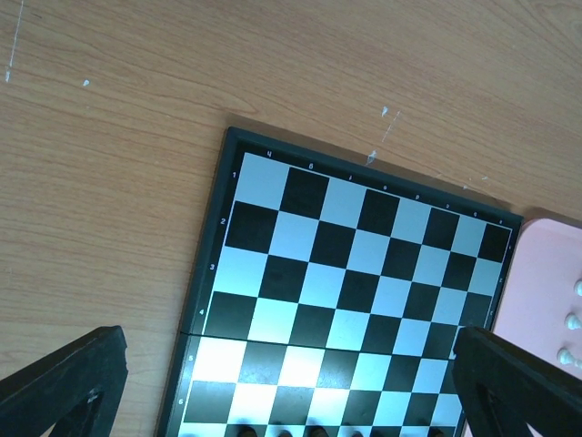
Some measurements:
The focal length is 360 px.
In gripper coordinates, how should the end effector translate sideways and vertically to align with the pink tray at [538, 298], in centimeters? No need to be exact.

The alignment correction needed for the pink tray at [538, 298] in the tool frame is 26 cm to the right and 15 cm down.

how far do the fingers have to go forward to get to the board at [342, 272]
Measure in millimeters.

About 157 mm, forward only.

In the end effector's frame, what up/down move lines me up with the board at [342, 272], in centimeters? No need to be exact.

The gripper's vertical error to the board at [342, 272], expressed in its own frame, is 8 cm down.

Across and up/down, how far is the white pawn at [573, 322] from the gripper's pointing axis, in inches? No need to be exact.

It's 12 in to the right and 7 in down.

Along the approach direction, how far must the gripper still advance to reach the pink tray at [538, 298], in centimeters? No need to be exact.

I'd say 23 cm.

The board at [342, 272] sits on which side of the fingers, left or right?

I'm going with right.

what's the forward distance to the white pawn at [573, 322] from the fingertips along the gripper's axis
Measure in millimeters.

About 230 mm, forward only.

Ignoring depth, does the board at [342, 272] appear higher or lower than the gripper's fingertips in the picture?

In the picture, the board at [342, 272] appears higher than the gripper's fingertips.

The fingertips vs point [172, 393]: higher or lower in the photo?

The fingertips are higher in the photo.

